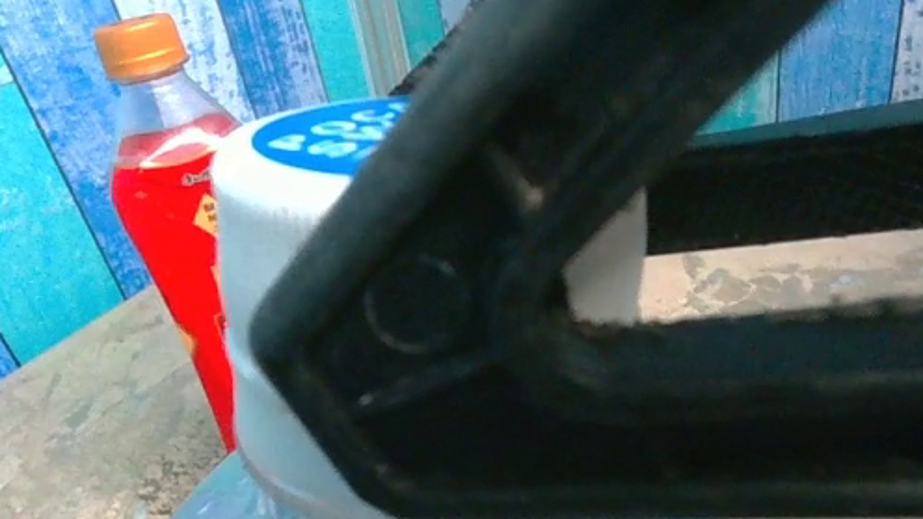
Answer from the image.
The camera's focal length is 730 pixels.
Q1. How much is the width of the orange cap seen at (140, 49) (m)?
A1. Just about 0.020 metres.

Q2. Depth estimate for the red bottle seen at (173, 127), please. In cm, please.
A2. I'd estimate 27.6 centimetres.

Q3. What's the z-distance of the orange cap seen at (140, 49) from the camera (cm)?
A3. The camera is 26.2 centimetres from the orange cap seen at (140, 49).

